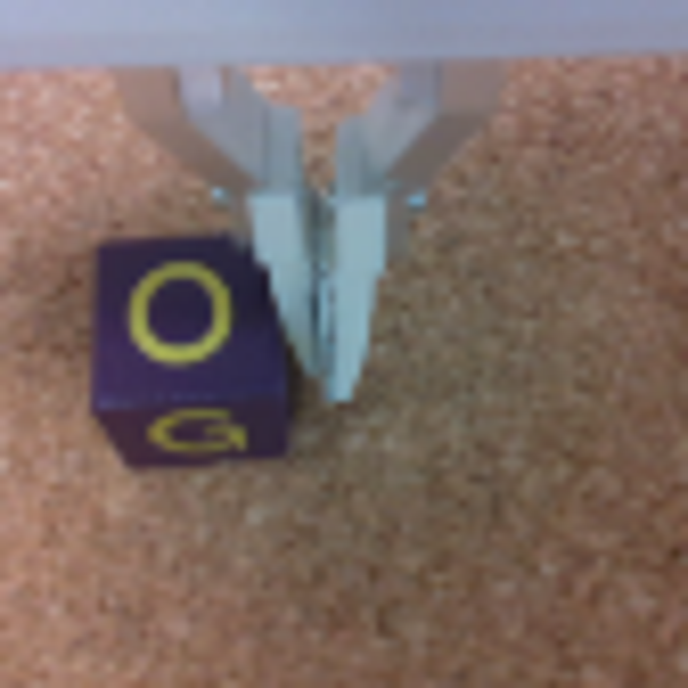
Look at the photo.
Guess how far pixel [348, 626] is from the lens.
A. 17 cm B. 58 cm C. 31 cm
A

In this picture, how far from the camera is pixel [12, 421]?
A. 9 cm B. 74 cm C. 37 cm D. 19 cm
D

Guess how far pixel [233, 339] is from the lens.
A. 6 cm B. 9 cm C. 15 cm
C

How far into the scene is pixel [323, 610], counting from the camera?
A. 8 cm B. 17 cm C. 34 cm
B

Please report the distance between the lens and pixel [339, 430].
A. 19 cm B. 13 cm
A

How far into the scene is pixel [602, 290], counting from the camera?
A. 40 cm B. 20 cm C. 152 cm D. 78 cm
B

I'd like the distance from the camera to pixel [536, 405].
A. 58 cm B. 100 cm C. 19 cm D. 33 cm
C

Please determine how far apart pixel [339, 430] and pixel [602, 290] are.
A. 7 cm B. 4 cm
A

